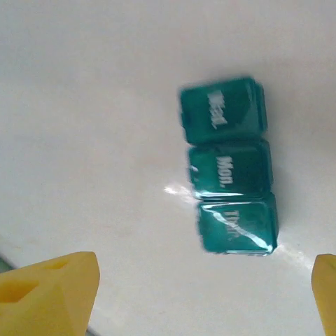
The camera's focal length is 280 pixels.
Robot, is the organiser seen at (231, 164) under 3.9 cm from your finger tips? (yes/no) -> no
